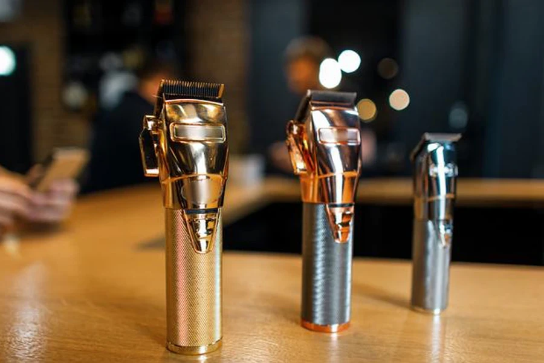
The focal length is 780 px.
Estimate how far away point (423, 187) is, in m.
0.869
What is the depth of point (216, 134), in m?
0.759
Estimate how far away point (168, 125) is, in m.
0.749
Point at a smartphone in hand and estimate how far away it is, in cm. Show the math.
Position in the image: (57, 167)
Opposite edges: (28, 183), (87, 151)
Size in the image = √((87 − 28)² + (183 − 151)²) = 67 px
Real size ≈ 11.0 cm
Distance = focal length × real size ÷ size in the image = 780 × 11.0 ÷ 67 = 128.1 cm
